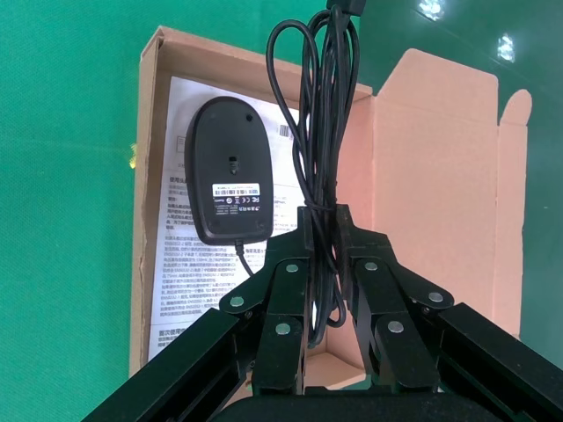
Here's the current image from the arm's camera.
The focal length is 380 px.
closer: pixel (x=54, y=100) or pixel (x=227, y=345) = pixel (x=227, y=345)
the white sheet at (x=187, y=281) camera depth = 284 mm
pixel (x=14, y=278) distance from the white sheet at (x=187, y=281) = 104 mm
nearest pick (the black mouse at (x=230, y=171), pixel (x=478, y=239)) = the black mouse at (x=230, y=171)
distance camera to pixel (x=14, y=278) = 233 mm
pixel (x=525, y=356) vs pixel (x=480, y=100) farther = pixel (x=480, y=100)
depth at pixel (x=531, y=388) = 71 mm
